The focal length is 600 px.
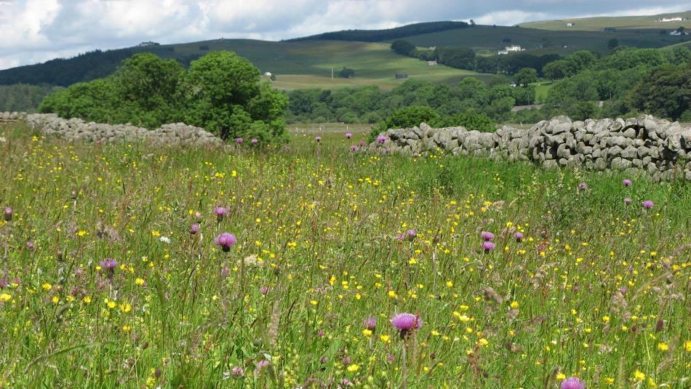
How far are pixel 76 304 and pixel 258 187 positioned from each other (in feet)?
13.7

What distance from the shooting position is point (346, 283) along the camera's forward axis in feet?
11.0

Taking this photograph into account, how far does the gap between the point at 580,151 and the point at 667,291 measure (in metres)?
8.75

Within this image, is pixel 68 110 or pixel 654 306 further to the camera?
pixel 68 110

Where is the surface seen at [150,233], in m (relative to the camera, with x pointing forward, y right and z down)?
(4.41, -1.42, 0.28)

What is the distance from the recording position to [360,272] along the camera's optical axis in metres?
4.09

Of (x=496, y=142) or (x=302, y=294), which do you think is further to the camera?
(x=496, y=142)

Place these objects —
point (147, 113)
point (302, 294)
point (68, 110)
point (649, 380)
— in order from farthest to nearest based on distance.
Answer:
1. point (68, 110)
2. point (147, 113)
3. point (302, 294)
4. point (649, 380)

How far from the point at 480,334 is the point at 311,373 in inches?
30.2

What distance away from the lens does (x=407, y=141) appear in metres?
13.6

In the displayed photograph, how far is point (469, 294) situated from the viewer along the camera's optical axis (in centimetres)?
375

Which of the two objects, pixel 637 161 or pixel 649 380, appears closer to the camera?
pixel 649 380

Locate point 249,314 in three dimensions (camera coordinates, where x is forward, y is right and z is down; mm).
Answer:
(3018, -482, 600)

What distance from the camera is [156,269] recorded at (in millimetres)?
3354

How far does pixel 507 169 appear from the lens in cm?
1065

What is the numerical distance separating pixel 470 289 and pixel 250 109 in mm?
26499

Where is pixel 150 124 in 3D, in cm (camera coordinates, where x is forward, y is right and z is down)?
(3027, -979, -350)

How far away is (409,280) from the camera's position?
3.93 meters

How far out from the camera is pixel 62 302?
107 inches

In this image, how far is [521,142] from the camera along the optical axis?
12438 mm

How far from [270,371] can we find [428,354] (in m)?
1.52

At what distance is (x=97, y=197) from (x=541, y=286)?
163 inches

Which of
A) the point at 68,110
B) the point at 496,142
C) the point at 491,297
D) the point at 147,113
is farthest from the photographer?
the point at 68,110
